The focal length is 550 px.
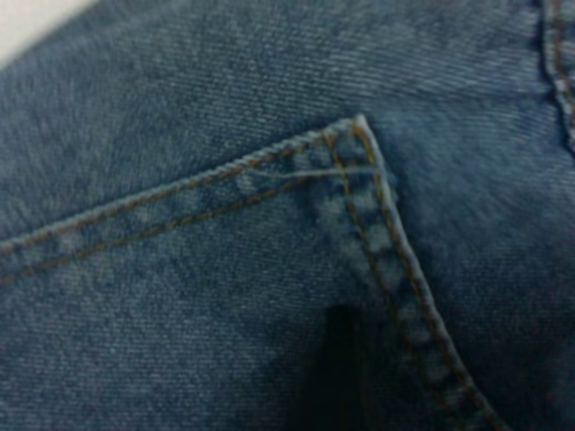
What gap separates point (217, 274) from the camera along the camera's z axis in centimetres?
12.1

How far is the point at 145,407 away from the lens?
0.116m

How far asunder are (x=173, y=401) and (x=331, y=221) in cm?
5.0

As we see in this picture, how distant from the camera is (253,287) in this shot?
0.392 ft

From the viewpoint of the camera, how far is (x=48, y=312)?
0.122m

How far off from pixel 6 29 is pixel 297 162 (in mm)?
82

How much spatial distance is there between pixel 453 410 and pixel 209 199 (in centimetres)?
6.7

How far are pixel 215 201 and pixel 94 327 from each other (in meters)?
0.038

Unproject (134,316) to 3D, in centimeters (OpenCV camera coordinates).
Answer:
(-3.5, 2.1, 12.0)

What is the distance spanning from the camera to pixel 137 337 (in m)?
0.119

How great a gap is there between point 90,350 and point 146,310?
15 millimetres

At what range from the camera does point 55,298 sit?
0.403 ft

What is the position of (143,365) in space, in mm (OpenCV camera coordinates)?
(-32, 30, 118)

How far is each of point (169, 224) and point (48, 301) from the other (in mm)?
31

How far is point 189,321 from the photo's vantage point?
119mm

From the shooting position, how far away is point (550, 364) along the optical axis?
11.3 cm

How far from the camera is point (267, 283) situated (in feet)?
0.392

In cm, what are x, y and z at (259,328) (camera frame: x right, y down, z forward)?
(-0.7, 2.3, 11.7)
